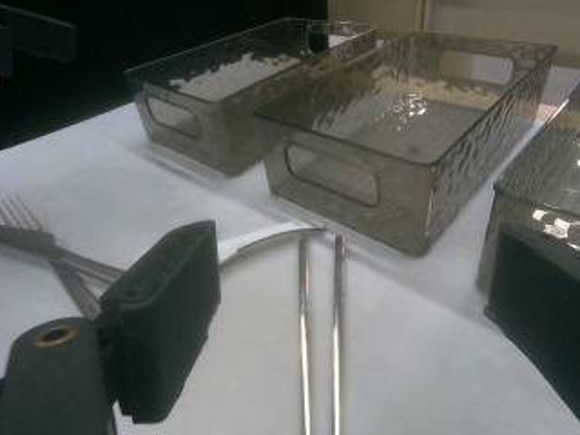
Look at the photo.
deeper of the chopsticks at pixel (338, 327) and the spot at pixel (562, 153) = The spot at pixel (562, 153).
the spot at pixel (196, 399) depth (from camera) = 21.0 cm.
real distance the chopsticks at pixel (338, 327) to the spot at pixel (328, 417) = 5.3 cm.
depth to the spot at pixel (542, 296) = 7.6 cm.
